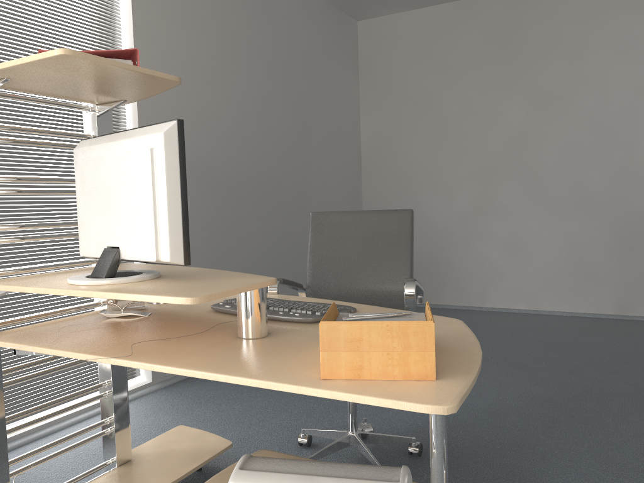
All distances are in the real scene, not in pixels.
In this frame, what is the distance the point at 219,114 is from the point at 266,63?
2.54 ft

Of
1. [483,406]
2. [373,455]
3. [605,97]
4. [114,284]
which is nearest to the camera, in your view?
[114,284]

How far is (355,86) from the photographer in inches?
229

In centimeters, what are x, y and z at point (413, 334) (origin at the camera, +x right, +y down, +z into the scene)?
(18, 18, 108)

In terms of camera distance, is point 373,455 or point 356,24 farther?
point 356,24

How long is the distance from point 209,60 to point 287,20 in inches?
45.8

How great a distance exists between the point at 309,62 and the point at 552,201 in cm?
254

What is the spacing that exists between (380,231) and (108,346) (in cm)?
139

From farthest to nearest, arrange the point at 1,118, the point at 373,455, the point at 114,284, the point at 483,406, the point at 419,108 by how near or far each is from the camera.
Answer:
1. the point at 419,108
2. the point at 483,406
3. the point at 1,118
4. the point at 373,455
5. the point at 114,284

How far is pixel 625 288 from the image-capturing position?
15.9 feet

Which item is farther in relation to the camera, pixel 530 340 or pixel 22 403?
pixel 530 340

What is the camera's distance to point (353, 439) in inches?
91.4

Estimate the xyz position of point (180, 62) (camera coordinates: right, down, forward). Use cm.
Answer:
(-90, -114, 356)

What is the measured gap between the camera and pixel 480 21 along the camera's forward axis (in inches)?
207

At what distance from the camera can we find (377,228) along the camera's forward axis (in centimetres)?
253

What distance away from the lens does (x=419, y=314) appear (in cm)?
136

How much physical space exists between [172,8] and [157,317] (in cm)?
244

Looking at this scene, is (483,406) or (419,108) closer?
(483,406)

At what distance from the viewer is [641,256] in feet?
15.6

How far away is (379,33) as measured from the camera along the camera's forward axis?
227 inches

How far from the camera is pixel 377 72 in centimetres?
580

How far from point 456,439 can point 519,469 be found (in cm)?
34

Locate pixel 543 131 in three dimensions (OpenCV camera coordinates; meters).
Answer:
(2.01, -1.00, 5.08)
